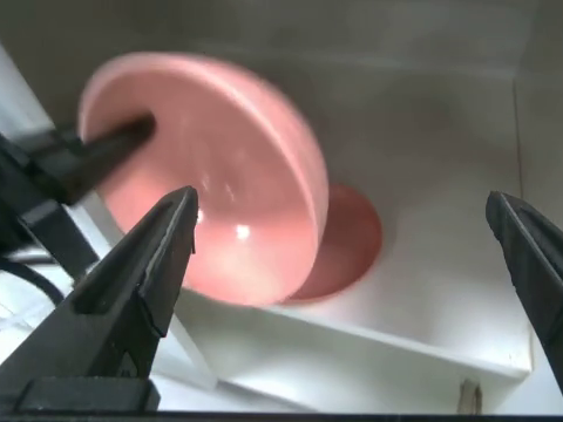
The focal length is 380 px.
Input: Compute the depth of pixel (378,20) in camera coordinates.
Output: 623 millimeters
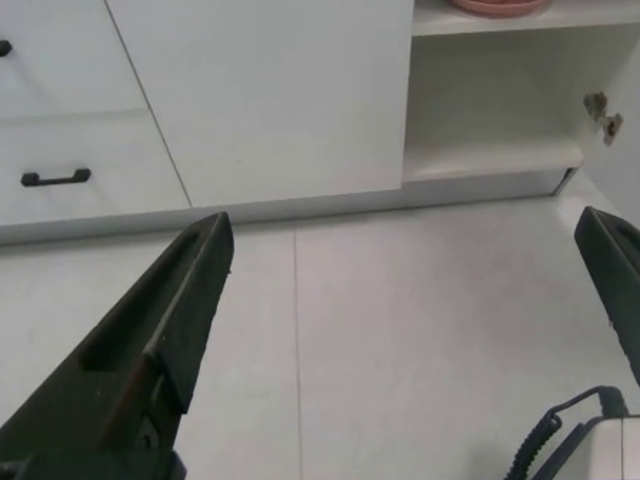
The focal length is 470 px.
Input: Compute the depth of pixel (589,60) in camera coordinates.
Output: 830 millimeters
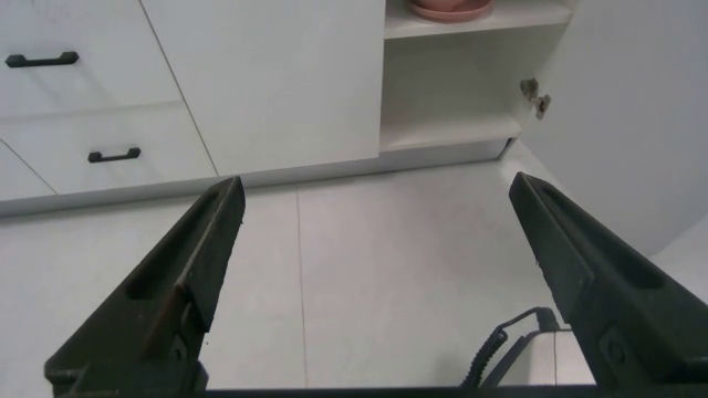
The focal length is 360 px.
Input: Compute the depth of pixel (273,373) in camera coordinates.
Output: 687 millimeters
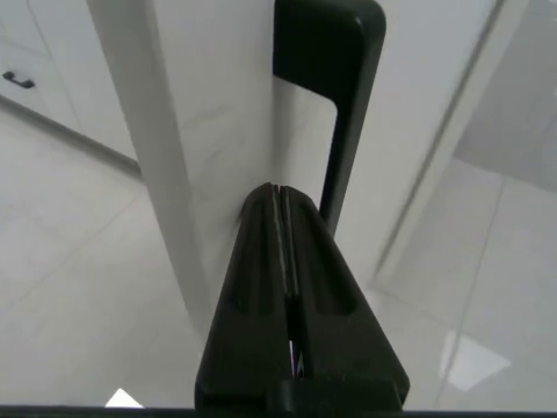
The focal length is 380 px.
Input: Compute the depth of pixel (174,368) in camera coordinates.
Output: 696 millimeters
